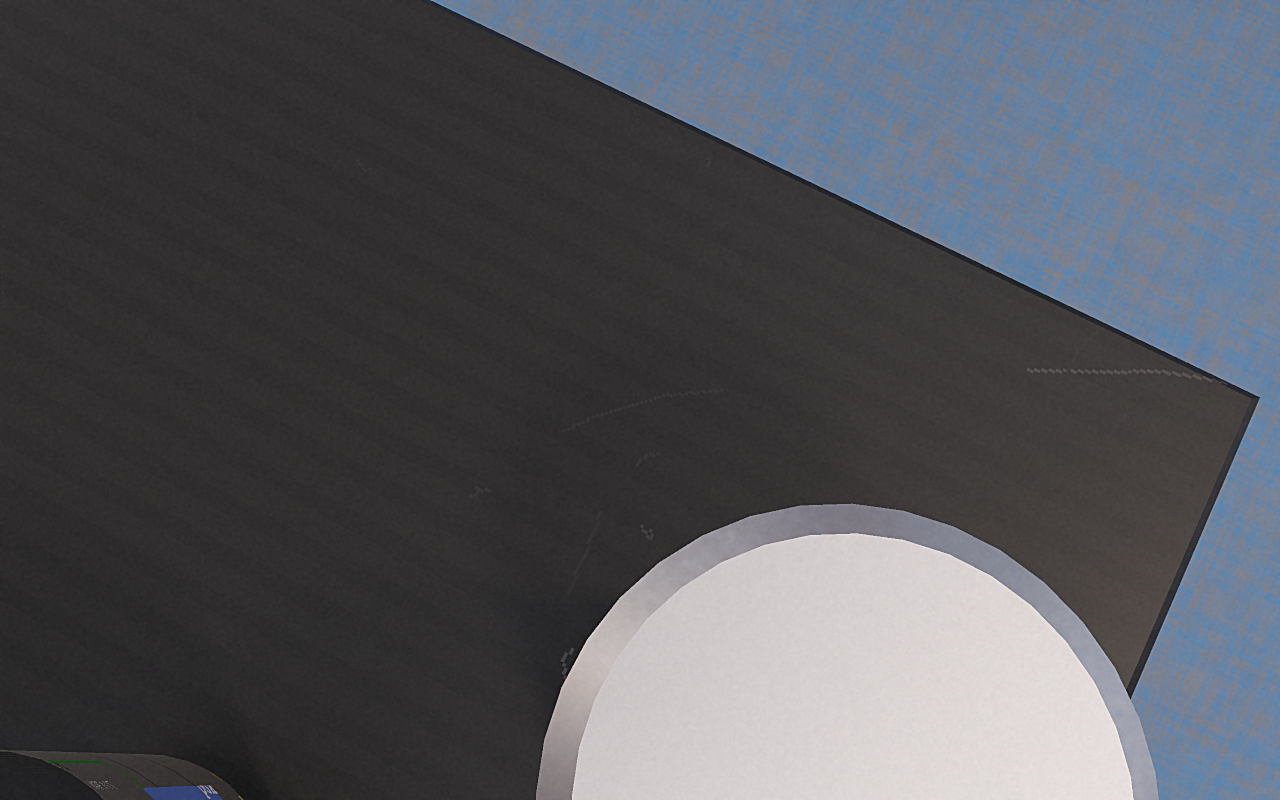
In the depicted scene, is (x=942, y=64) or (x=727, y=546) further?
(x=942, y=64)

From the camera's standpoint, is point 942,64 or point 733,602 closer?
point 733,602

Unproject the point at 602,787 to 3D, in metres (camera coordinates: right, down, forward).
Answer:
(-0.004, 0.040, 0.144)

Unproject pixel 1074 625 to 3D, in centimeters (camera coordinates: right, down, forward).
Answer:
(4.7, 2.4, 15.0)

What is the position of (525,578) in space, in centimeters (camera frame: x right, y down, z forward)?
(-2.2, 3.5, 27.2)

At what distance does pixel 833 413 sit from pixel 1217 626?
2.561 feet

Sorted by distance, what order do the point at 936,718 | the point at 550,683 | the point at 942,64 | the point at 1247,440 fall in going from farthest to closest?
the point at 942,64 → the point at 1247,440 → the point at 550,683 → the point at 936,718

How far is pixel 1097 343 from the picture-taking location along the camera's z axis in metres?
0.283

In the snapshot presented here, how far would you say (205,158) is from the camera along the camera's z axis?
0.295m

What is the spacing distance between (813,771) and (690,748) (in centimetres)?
1.3

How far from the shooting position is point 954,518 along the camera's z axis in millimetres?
274

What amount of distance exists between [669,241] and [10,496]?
5.57 inches

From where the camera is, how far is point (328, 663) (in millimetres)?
268

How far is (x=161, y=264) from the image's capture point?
28.9 cm

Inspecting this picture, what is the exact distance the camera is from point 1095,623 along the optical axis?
0.269 metres

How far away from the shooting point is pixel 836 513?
0.504 feet

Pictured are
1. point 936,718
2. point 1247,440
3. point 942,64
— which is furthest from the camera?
point 942,64

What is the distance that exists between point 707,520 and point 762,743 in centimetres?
13.0

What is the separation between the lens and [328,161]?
29.4 cm

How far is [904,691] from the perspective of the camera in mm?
146

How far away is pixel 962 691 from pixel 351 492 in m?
0.159

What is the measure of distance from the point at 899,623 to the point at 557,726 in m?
0.038

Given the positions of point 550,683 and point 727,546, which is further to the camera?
point 550,683
